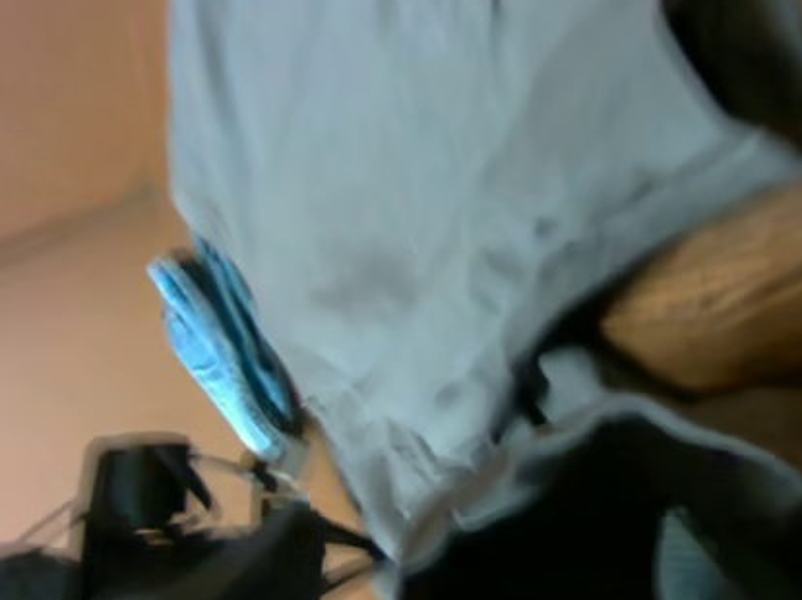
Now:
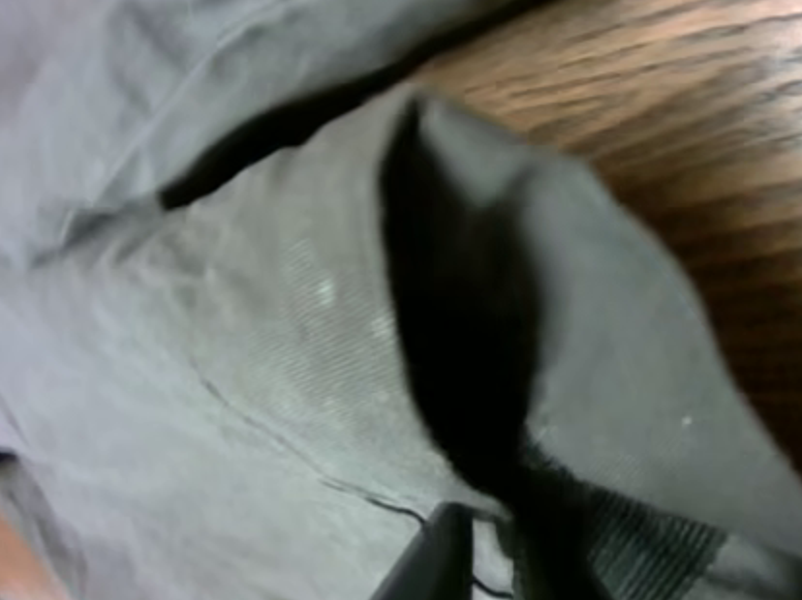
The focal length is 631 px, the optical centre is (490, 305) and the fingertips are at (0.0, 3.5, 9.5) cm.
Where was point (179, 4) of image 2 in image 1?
[515, 246]
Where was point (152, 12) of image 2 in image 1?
[498, 253]
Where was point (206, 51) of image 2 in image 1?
[536, 275]
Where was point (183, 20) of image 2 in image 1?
[519, 255]
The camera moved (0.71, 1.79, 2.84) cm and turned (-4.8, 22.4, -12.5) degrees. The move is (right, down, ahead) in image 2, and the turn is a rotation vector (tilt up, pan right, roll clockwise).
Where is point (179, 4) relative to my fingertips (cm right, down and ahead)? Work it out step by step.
In image 1: (515, 246)
Lens distortion: small
Corrected for the turn = (515, 246) rotated by (4.8, -22.4, 12.5) degrees = (279, 166)
Disparity in y = 166 − 4 = 162 px
Pixels from centre = 166 − 305 = -139 px
Depth = (focal length × move down − pixels from centre × move ahead) / disparity = (631 × 1.79 − (-139) × 2.84) / 162 = (1129.49 − (-394.76)) / 162 = 1524.25 / 162 = 9.4 cm
Right of the camera = (x − centre x) × depth / focal length = (179 − 490) × 9.4 / 631 = -4.6 cm
Down from the camera = (y − centre y) × depth / focal length = (4 − 305) × 9.4 / 631 = -4.5 cm
Offset = (right, down, depth) − fingertips = (-4.6, -4.5, 9.4) − (0.0, 3.5, 9.5) = (-4.6, -8.0, -0.1) cm
Is that point where the fingertips would close? no
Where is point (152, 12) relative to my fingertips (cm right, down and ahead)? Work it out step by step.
In image 1: (498, 253)
Lens distortion: small
Corrected for the turn = (498, 253) rotated by (4.8, -22.4, 12.5) degrees = (259, 168)
Disparity in y = 168 − 12 = 156 px
Pixels from centre = 168 − 305 = -137 px
Depth = (focal length × move down − pixels from centre × move ahead) / disparity = (631 × 1.79 − (-137) × 2.84) / 156 = (1129.49 − (-389.08)) / 156 = 1518.57 / 156 = 9.7 cm
Right of the camera = (x − centre x) × depth / focal length = (152 − 490) × 9.7 / 631 = -5.2 cm
Down from the camera = (y − centre y) × depth / focal length = (12 − 305) × 9.7 / 631 = -4.5 cm
Offset = (right, down, depth) − fingertips = (-5.2, -4.5, 9.7) − (0.0, 3.5, 9.5) = (-5.2, -8.0, 0.2) cm
Is that point where the fingertips would close? no
